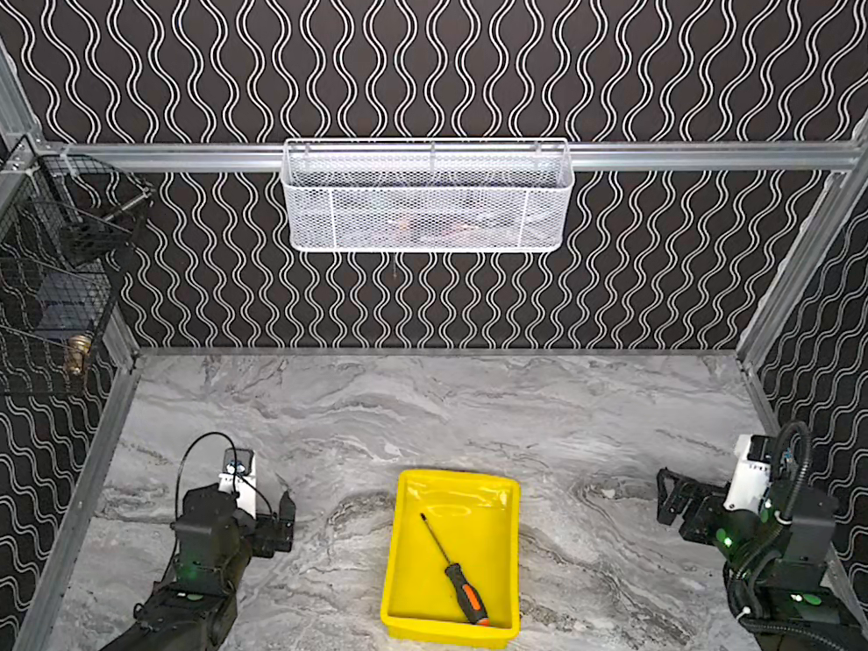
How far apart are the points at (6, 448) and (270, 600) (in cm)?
42.4
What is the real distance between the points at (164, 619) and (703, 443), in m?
0.89
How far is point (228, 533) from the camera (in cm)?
70.0
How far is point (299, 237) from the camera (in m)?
0.93
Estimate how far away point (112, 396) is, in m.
1.23
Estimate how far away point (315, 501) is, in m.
1.03
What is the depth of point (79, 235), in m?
0.95
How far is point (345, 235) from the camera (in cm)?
92.3
